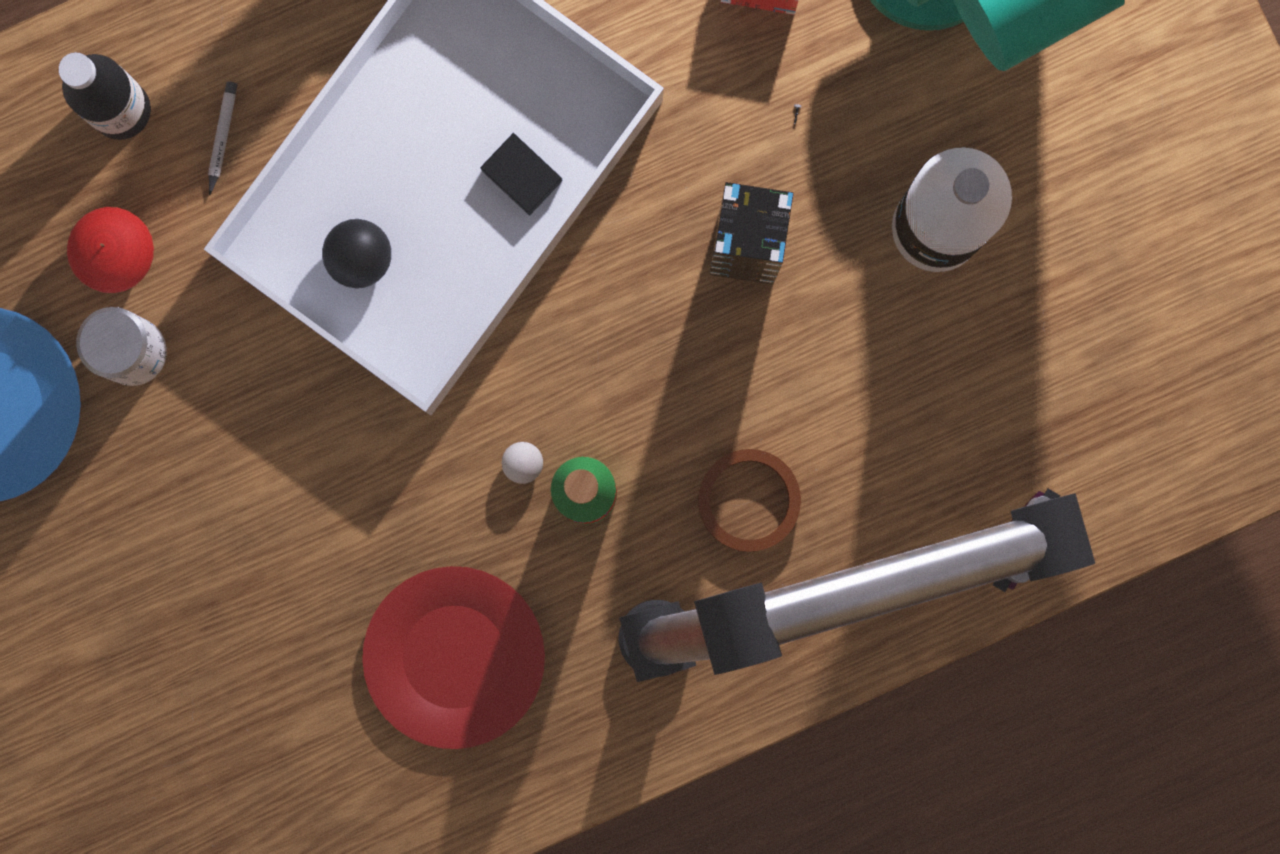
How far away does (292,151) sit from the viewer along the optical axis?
114.19 inches

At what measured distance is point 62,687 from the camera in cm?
291.2

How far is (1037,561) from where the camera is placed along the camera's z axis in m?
2.48

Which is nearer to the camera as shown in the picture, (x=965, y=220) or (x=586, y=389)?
(x=965, y=220)

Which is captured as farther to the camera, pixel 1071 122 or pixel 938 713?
pixel 938 713

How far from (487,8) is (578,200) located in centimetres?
22.8

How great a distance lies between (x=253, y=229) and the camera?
293.1cm

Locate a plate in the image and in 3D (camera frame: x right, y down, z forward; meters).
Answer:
(453, 657), at (-0.179, 0.222, 2.909)

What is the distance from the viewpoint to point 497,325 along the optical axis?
115.32 inches

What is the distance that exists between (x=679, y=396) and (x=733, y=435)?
0.211 feet

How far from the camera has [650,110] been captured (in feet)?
9.49

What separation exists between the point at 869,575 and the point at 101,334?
808mm

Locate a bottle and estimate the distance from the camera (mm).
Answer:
(104, 95), 2773 mm

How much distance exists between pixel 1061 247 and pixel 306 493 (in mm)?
768

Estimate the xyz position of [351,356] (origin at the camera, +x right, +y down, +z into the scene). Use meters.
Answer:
(-0.272, -0.066, 2.853)

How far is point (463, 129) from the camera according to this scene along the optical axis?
9.631 ft

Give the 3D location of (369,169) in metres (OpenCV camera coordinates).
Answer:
(-0.262, -0.250, 2.934)

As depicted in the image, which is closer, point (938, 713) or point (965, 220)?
point (965, 220)

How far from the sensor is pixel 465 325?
115.20 inches
